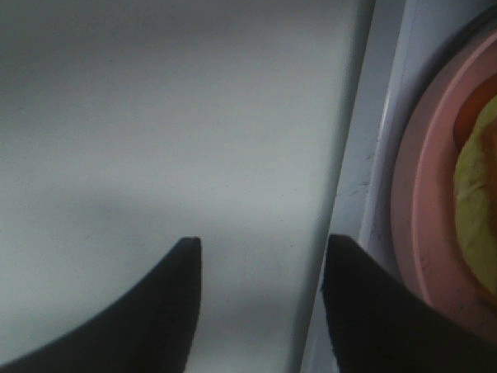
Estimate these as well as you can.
[request] how far till the fingertips are even with the sandwich at (482, 216)
[reply] Along the tool axis, the sandwich at (482, 216) sits beyond the tool tip by 10.3 centimeters.
